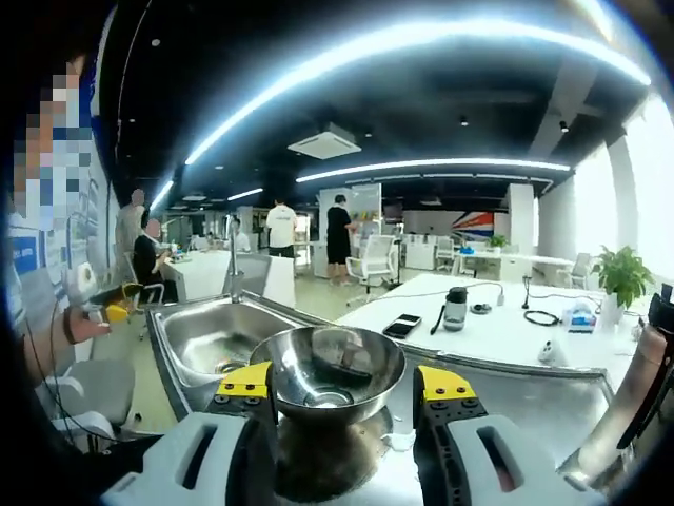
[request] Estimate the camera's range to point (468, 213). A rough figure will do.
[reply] 4.88 metres
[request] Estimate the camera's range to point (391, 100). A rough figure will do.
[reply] 2.39 metres
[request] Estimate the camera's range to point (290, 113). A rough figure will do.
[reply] 2.61 metres
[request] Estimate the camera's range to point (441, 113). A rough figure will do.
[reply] 2.52 metres
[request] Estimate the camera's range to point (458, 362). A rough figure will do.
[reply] 0.37 metres
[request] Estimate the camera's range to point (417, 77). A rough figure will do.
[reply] 1.85 metres
